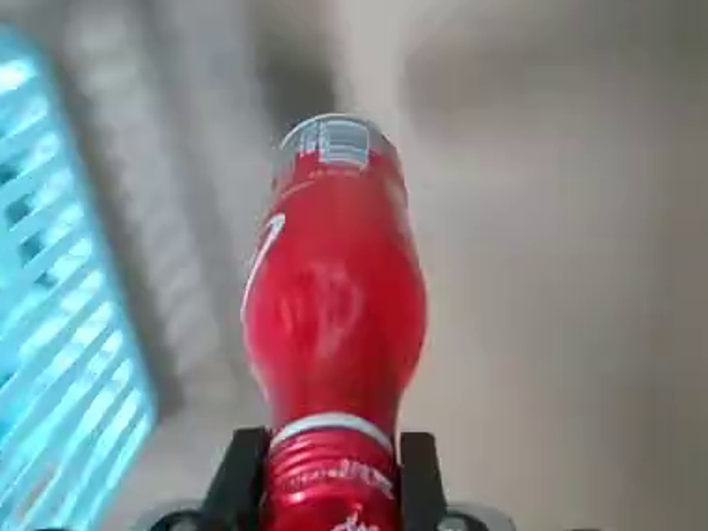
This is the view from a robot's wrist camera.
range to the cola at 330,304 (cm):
17.5
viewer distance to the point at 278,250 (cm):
19.4
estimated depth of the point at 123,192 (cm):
39.1
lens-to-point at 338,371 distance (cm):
16.3
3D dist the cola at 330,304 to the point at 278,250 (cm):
2.7
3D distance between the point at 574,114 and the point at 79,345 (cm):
27.3
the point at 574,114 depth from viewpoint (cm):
32.1
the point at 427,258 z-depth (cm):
37.1
